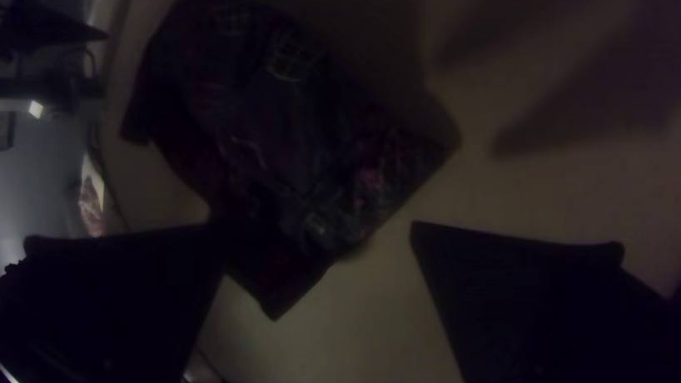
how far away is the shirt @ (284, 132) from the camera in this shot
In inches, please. 5.1
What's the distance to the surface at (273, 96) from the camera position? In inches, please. 5.0
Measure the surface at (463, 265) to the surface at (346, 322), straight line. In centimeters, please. 14.7
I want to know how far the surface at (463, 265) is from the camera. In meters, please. 0.072
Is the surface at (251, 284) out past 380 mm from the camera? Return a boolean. false
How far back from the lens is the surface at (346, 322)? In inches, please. 7.7
